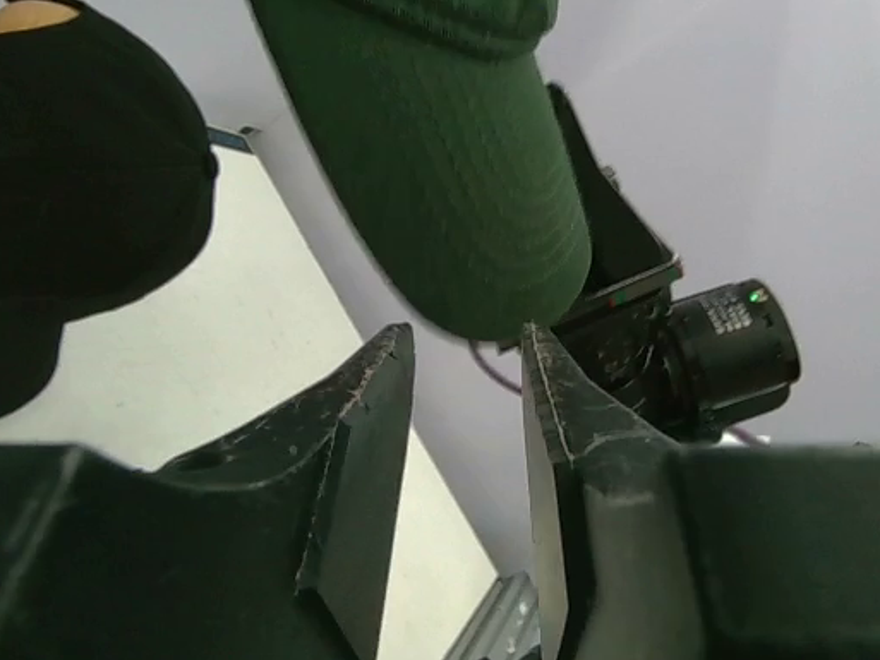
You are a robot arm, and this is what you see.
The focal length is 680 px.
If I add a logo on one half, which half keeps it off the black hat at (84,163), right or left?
Right
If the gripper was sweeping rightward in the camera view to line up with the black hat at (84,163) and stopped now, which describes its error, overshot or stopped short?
Overshot
